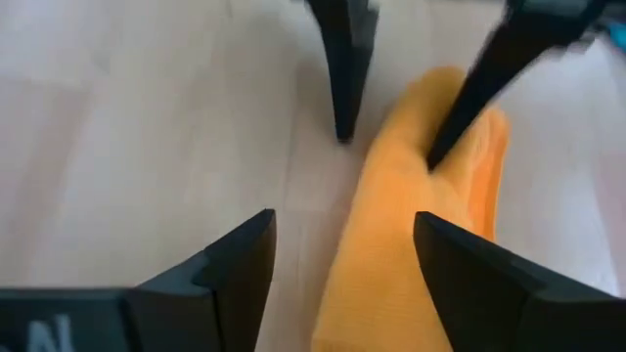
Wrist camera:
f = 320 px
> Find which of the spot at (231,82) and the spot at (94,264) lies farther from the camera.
The spot at (231,82)
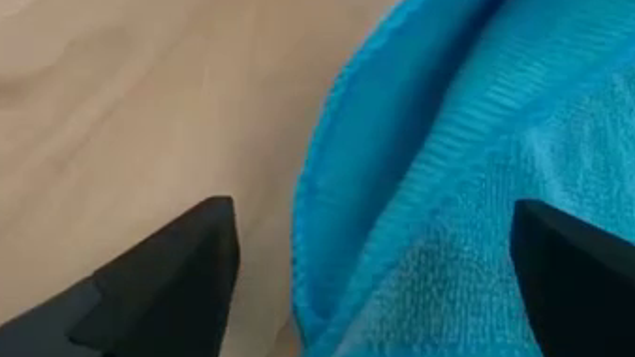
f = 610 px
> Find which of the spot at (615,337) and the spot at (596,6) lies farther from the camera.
The spot at (596,6)
